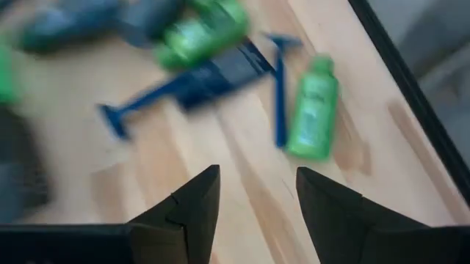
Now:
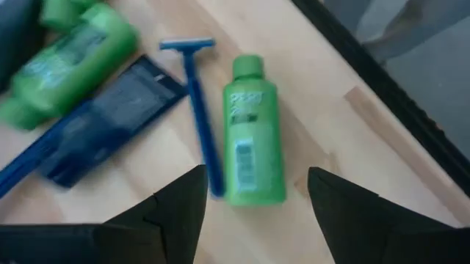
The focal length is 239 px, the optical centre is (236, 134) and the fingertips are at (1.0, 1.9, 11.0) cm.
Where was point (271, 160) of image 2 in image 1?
[326, 129]
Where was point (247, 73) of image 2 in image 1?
[322, 68]
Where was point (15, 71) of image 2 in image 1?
[167, 26]
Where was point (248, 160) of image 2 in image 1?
[309, 124]
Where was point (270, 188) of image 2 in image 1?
[319, 147]
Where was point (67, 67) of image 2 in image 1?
[203, 35]
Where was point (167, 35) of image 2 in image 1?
[267, 29]
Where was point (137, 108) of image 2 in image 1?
[241, 74]
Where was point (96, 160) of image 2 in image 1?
[209, 97]
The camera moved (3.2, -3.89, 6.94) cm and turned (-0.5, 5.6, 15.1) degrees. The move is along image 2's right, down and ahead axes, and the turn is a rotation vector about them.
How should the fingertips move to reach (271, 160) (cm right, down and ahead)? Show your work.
Match in image 1: (326, 129)
Lens distortion: small
Without the rotation = (326, 129) rotated by (0.5, -5.6, -15.1) degrees = (296, 108)
Parallax in y = 108 − 160 = -52 px
Pixels from centre = 108 − 134 = -26 px
Depth = (focal length × move down − pixels from centre × move ahead) ÷ parallax = (239 × (-3.89) − (-26) × 6.94) ÷ (-52) = (-929.71 − (-180.44)) ÷ (-52) = -749.27 ÷ (-52) = 14.4 cm
Right of the camera = (x − centre x) × depth ÷ focal length = (271 − 236) × 14.4 ÷ 239 = 2.1 cm
Down from the camera = (y − centre y) × depth ÷ focal length = (160 − 134) × 14.4 ÷ 239 = 1.6 cm
Offset = (right, down, depth) − fingertips = (2.1, 1.6, 14.4) − (1.0, 1.9, 11.0) = (1.1, -0.3, 3.4) cm
Between the fingers? no
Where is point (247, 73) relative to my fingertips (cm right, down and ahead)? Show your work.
Match in image 1: (322, 68)
Lens distortion: small
Without the rotation = (322, 68) rotated by (0.5, -5.6, -15.1) degrees = (277, 51)
Parallax in x = 277 − 247 = 30 px
Pixels from centre = 277 − 236 = 41 px
Depth = (focal length × move right − pixels from centre × move ahead) ÷ parallax = (239 × 3.2 − 41 × 6.94) ÷ 30 = (764.8 − 284.54) ÷ 30 = 480.26 ÷ 30 = 16.0 cm
Right of the camera = (x − centre x) × depth ÷ focal length = (247 − 236) × 16.0 ÷ 239 = 0.7 cm
Down from the camera = (y − centre y) × depth ÷ focal length = (73 − 134) × 16.0 ÷ 239 = -4.1 cm
Offset = (right, down, depth) − fingertips = (0.7, -4.1, 16.0) − (1.0, 1.9, 11.0) = (-0.3, -6.0, 5.0) cm
Between the fingers? no
